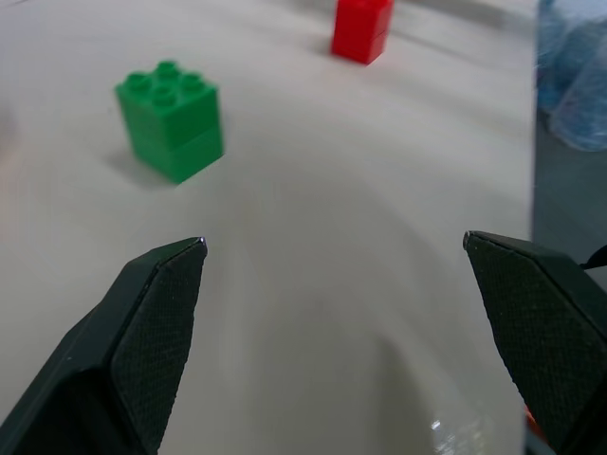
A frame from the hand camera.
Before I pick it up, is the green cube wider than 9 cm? no
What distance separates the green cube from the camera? From the look of it, the green cube is 16.2 cm from the camera.
